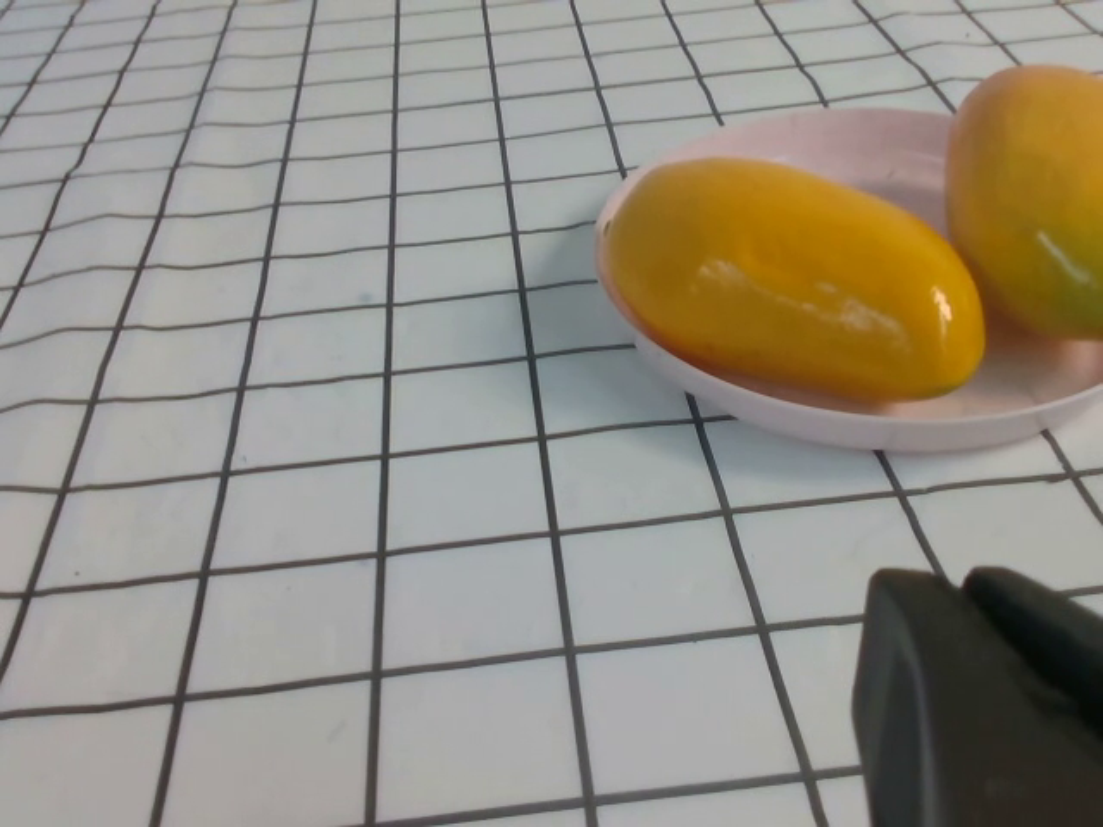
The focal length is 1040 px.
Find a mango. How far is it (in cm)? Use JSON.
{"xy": [767, 271], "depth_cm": 29.1}
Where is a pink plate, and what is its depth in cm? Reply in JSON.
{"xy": [1031, 383], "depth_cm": 31.2}
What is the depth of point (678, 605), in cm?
26.5
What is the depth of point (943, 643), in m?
0.092
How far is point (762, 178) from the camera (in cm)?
31.1
